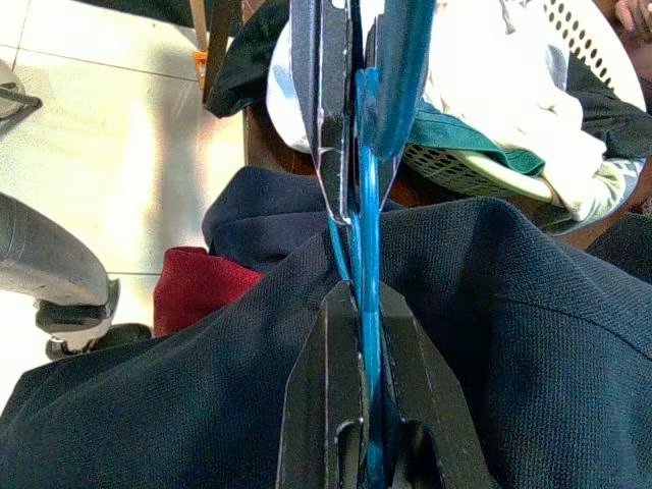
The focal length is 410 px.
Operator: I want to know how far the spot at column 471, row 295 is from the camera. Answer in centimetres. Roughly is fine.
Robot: About 12 centimetres.
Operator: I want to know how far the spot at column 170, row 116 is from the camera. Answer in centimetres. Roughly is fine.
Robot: About 103 centimetres.
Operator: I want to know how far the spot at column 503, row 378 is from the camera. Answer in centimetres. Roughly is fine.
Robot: About 10 centimetres.
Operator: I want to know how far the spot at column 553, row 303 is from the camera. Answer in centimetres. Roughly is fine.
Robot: About 10 centimetres.
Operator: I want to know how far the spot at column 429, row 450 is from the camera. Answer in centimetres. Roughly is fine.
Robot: About 6 centimetres.
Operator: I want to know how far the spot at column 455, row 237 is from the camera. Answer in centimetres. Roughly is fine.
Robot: About 13 centimetres.
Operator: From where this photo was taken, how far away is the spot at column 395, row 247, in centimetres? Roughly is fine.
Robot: The camera is 13 centimetres from the spot at column 395, row 247.
